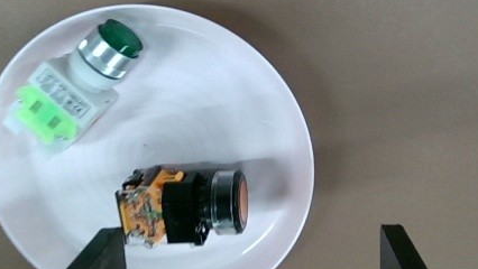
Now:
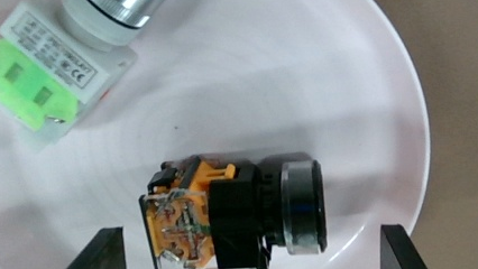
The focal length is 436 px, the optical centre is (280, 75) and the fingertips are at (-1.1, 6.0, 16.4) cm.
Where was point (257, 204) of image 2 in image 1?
[194, 198]
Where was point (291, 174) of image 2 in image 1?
[219, 179]
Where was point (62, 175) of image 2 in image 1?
[63, 176]
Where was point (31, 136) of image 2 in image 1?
[44, 148]
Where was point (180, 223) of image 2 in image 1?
[142, 210]
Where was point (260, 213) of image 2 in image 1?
[197, 205]
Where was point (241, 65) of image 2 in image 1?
[190, 103]
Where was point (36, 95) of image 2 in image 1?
[49, 122]
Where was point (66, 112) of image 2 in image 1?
[69, 133]
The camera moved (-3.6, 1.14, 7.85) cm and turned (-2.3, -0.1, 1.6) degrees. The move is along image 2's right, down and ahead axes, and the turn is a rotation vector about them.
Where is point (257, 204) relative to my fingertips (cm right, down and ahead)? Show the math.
Same point in image 1: (194, 198)
Lens distortion: small
With the camera's turn undone = (194, 198) rotated by (2.3, 0.1, -1.6) degrees = (199, 182)
Parallax in x = 199 − 257 = -58 px
Pixels from centre = 199 − 280 = -81 px
Depth = (focal length × move right − pixels from centre × move ahead) / parallax = (436 × (-3.6) − (-81) × 7.85) / (-58) = (-1569.6 − (-635.85)) / (-58) = -933.75 / (-58) = 16.1 cm
Right of the camera = (x − centre x) × depth / focal length = (257 − 280) × 16.1 / 436 = -0.8 cm
Down from the camera = (y − centre y) × depth / focal length = (204 − 75) × 16.1 / 436 = 4.8 cm
From the fingertips = (right, down, depth) − fingertips = (-0.8, 4.8, 16.1) − (-1.1, 6.0, 16.4) = (0.3, -1.2, -0.3) cm
If I closed now, would that point be between the fingertips? maybe
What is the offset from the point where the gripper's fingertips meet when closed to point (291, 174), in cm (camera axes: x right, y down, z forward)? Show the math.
Same point in image 1: (219, 179)
Lens distortion: small
With the camera's turn undone = (219, 179) rotated by (2.3, 0.1, -1.6) degrees = (223, 162)
Parallax in x = 223 − 291 = -68 px
Pixels from centre = 223 − 280 = -57 px
Depth = (focal length × move right − pixels from centre × move ahead) / parallax = (436 × (-3.6) − (-57) × 7.85) / (-68) = (-1569.6 − (-447.45)) / (-68) = -1122.15 / (-68) = 16.5 cm
Right of the camera = (x − centre x) × depth / focal length = (291 − 280) × 16.5 / 436 = 0.4 cm
Down from the camera = (y − centre y) × depth / focal length = (174 − 75) × 16.5 / 436 = 3.7 cm
From the fingertips = (right, down, depth) − fingertips = (0.4, 3.7, 16.5) − (-1.1, 6.0, 16.4) = (1.5, -2.3, 0.1) cm
If I closed now, would that point be between the fingertips? no
